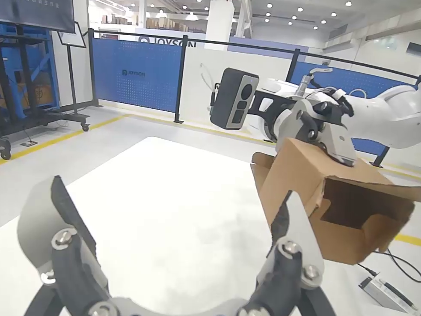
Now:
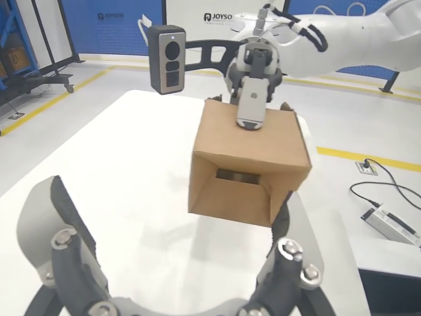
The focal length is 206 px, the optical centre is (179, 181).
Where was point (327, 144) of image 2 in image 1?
hidden
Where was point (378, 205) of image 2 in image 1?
[375, 274]
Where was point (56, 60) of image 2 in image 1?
[77, 101]
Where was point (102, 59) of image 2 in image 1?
[119, 107]
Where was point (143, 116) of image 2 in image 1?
[161, 160]
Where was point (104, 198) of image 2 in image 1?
[122, 230]
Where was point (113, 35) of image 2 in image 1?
[132, 89]
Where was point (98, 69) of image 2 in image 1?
[114, 115]
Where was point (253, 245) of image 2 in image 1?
hidden
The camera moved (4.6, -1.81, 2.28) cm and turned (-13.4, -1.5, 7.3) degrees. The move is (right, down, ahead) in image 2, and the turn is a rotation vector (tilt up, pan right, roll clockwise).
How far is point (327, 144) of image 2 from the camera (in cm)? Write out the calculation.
In image 1: hidden, so can't triangulate
Depth by eye ~ 156.2 cm
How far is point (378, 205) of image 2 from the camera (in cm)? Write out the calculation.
In image 1: (375, 274)
Lens distortion: too large to triangulate
Depth by eye ~ 105.9 cm
